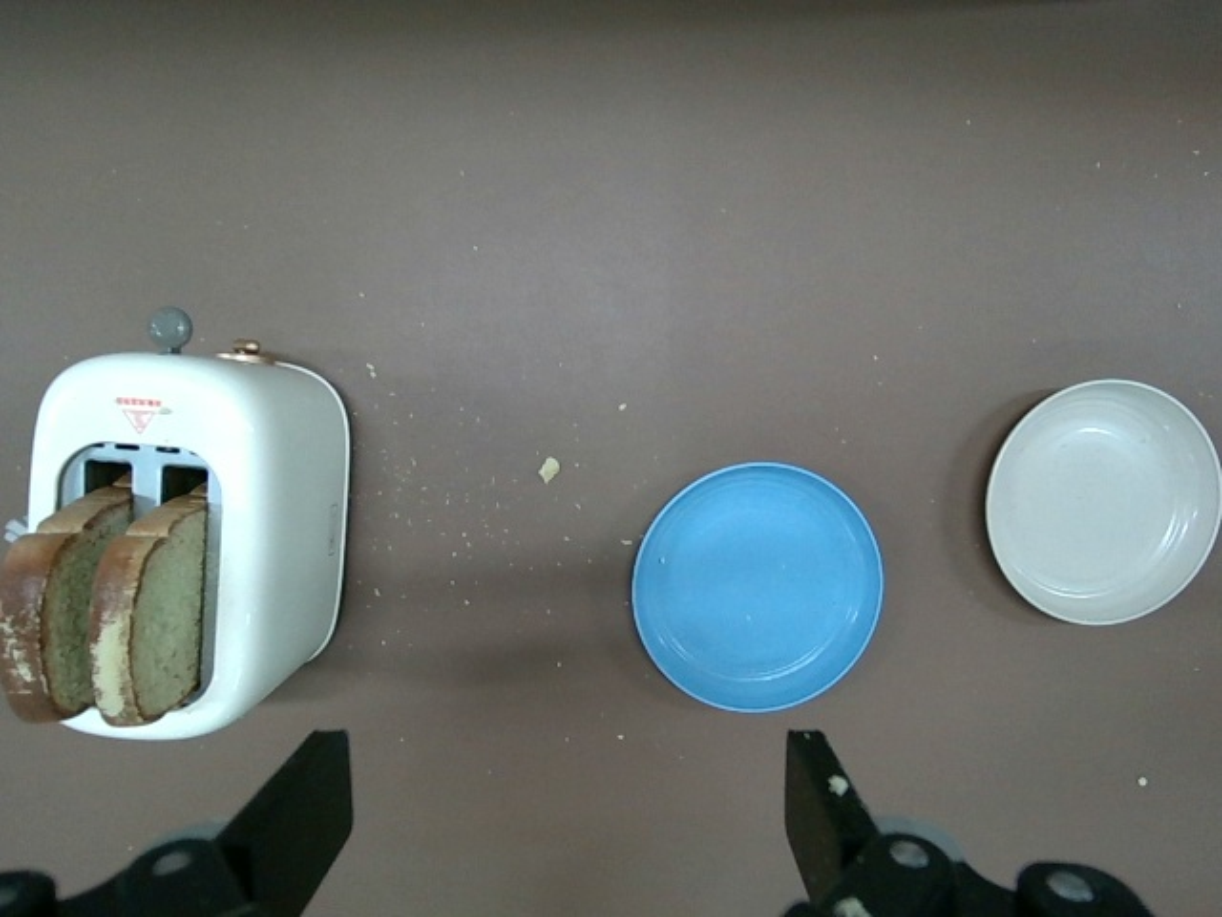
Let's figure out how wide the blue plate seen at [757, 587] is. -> Maybe 19.9cm.
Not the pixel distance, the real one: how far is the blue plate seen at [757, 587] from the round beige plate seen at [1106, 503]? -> It's about 29.7cm.
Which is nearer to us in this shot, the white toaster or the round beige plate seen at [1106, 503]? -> The white toaster is the nearer one.
